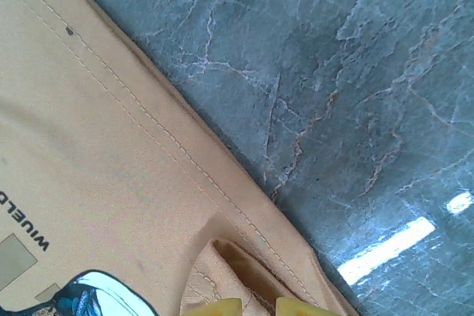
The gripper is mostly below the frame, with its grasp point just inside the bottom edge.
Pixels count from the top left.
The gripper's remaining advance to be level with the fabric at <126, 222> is 47 mm.
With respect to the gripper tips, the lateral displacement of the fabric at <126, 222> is 54 mm to the left.
